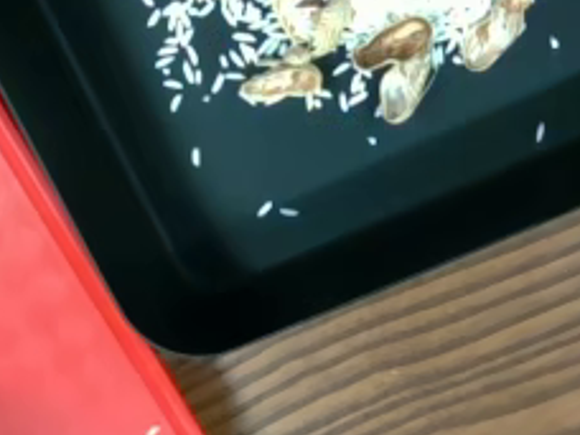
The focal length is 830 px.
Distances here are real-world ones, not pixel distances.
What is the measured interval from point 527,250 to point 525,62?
0.205 ft

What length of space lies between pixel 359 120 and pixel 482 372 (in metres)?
0.099

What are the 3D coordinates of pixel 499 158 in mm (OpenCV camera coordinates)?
(68, -19, 268)

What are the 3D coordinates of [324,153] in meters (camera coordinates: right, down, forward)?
(0.011, -0.020, 0.271)

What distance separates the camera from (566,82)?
0.260 meters

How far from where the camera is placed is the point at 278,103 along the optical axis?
268 mm

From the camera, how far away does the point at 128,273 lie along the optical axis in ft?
0.861

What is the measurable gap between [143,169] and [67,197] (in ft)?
0.112

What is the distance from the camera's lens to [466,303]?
28.3 centimetres

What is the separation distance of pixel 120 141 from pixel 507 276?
138mm

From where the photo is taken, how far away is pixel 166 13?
26.4cm

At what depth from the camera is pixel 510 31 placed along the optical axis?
25.6 cm

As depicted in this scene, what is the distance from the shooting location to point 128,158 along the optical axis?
0.906 ft

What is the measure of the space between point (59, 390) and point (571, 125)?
20.1 cm

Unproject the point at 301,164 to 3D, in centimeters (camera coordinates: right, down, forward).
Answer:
(0.4, -1.7, 27.3)

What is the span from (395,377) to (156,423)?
8.9 centimetres

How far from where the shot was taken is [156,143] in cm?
27.4

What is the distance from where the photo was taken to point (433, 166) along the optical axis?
27.0cm
